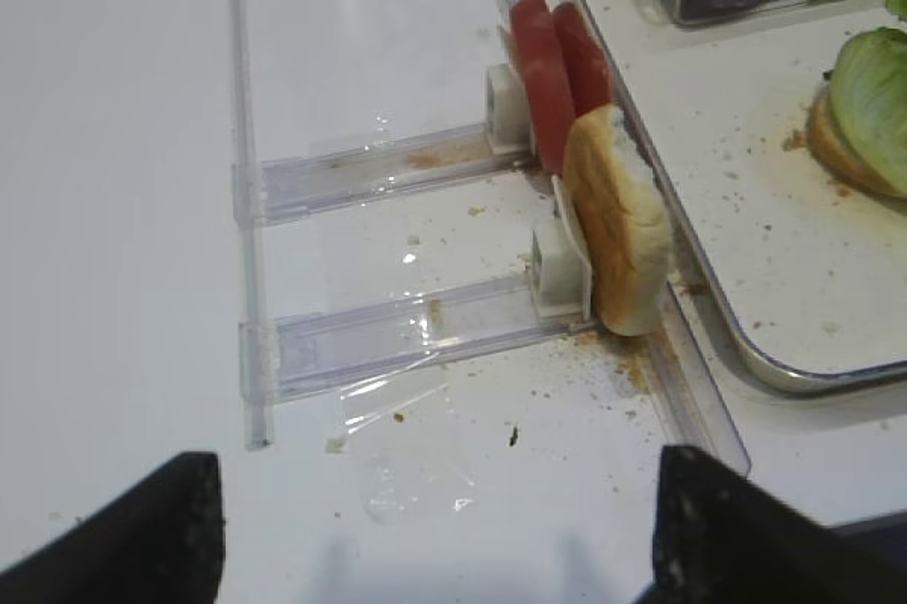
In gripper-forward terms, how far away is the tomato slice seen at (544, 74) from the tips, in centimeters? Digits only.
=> 22.9
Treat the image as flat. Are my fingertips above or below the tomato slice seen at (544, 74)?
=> below
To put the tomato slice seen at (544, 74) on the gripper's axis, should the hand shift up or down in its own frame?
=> up
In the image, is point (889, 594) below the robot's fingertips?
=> yes
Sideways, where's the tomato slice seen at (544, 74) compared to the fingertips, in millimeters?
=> right 48
